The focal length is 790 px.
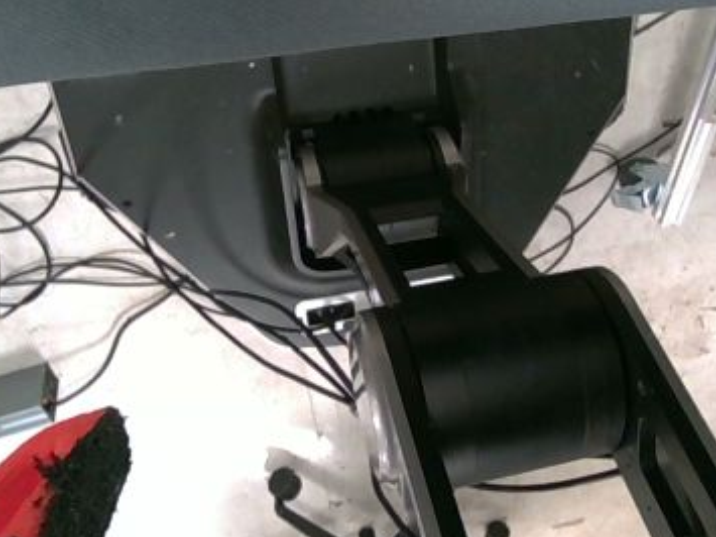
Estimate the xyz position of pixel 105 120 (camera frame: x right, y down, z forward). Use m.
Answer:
(-0.252, -0.149, 0.800)

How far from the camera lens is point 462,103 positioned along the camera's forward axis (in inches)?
33.48

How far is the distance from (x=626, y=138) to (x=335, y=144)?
27.21 inches

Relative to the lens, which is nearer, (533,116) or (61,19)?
(61,19)

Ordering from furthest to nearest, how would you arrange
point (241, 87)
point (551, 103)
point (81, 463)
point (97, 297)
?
point (97, 297), point (551, 103), point (241, 87), point (81, 463)

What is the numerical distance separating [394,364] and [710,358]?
1.517m

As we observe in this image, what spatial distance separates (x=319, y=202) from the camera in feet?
2.612

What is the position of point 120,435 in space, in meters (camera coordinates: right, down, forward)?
(-0.028, 0.020, 0.095)

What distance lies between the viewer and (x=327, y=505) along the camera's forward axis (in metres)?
1.775

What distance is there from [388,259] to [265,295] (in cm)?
36.2

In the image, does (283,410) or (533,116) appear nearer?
(533,116)

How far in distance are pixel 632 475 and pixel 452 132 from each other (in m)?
0.479

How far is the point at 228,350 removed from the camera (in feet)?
4.708

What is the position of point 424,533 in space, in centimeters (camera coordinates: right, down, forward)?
(3.4, 13.3, 39.3)

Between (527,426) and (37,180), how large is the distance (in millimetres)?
913

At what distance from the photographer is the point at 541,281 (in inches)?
19.65

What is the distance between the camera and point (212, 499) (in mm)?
1678

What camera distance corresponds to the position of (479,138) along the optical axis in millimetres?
877

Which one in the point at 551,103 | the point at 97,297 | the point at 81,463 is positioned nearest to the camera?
the point at 81,463

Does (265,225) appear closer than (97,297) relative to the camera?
Yes

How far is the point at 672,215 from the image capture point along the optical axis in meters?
1.252

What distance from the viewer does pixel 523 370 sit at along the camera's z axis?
0.458m

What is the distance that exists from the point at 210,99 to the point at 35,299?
2.070 ft
